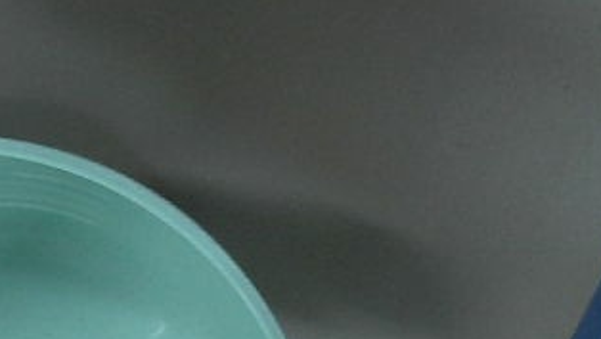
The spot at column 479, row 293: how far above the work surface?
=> about 0.0 inches
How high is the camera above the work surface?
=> about 9.3 inches
